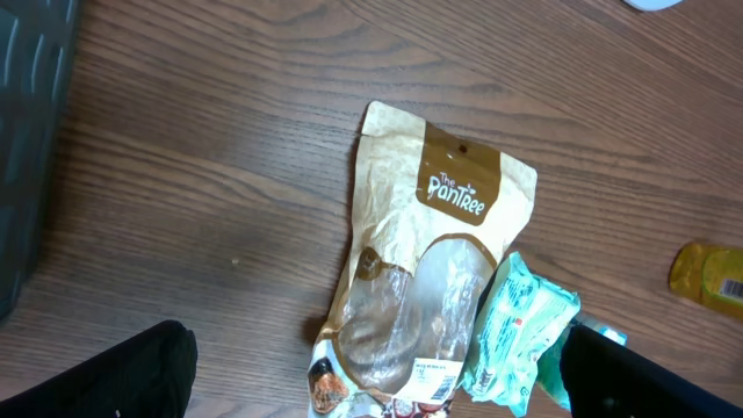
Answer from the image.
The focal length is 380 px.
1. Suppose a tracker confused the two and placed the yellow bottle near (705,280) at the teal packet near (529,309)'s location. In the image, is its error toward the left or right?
Left.
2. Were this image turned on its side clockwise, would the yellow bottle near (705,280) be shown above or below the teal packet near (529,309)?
Below.
